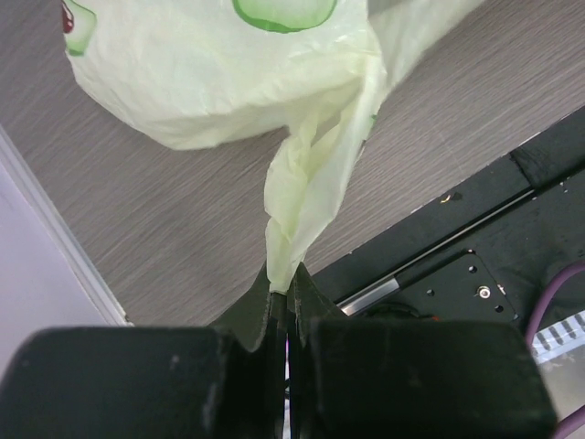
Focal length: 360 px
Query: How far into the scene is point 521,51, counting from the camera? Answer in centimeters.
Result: Approximately 27.9 centimeters.
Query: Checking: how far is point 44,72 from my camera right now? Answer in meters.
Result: Depth: 0.371 meters.
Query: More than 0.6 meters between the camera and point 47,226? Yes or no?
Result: no
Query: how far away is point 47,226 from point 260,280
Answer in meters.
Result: Straight line: 0.438 meters.
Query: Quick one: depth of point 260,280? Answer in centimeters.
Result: 11.5 centimeters or so.
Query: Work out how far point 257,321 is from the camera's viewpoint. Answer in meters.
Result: The depth is 0.082 meters.
